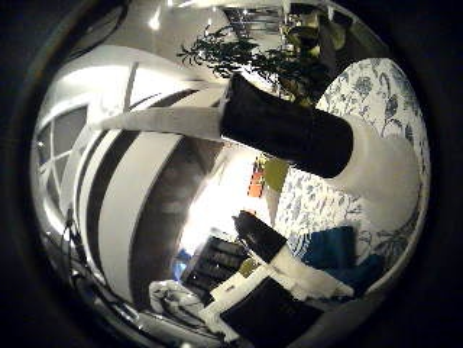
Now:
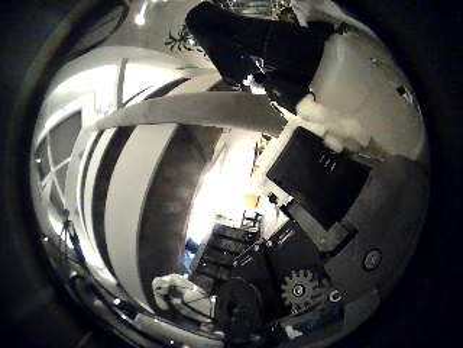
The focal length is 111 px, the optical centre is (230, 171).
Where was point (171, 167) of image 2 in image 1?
[171, 176]
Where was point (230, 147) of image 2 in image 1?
[231, 159]
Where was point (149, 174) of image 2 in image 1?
[150, 181]
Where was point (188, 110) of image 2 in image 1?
[193, 124]
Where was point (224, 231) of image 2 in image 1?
[218, 244]
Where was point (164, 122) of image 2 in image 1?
[168, 132]
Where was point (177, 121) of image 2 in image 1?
[181, 132]
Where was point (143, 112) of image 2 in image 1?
[149, 119]
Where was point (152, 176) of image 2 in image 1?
[152, 183]
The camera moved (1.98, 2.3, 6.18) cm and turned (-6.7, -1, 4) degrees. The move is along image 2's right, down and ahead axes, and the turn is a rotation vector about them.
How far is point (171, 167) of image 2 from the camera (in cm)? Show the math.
In image 1: (171, 176)
Lens distortion: too large to triangulate
Estimated depth ≈ 194.9 cm
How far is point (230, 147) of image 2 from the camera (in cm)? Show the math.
In image 1: (231, 159)
Lens distortion: small
Without the rotation = (231, 159) rotated by (6.7, 1, -4) degrees = (232, 146)
Disparity in x = 232 - 230 = 2 px, too small to triangulate
Estimated depth ≈ 537.4 cm
